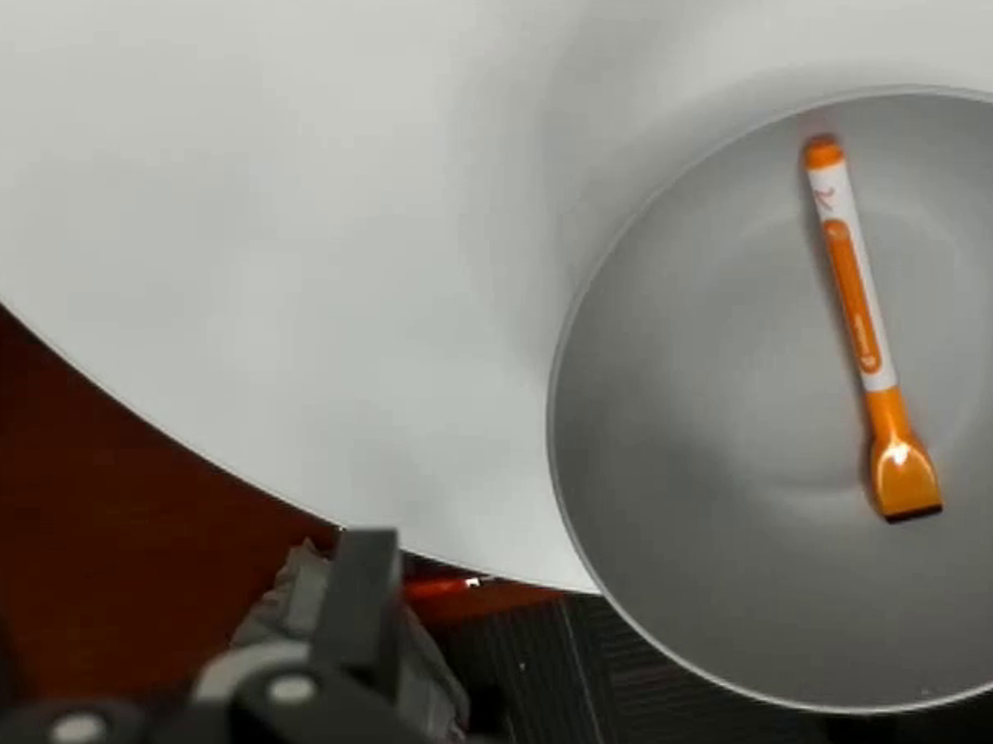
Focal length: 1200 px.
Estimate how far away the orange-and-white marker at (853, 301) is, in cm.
34.6
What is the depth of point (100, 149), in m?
0.351
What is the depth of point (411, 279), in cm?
36.2
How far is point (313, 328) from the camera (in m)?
0.367
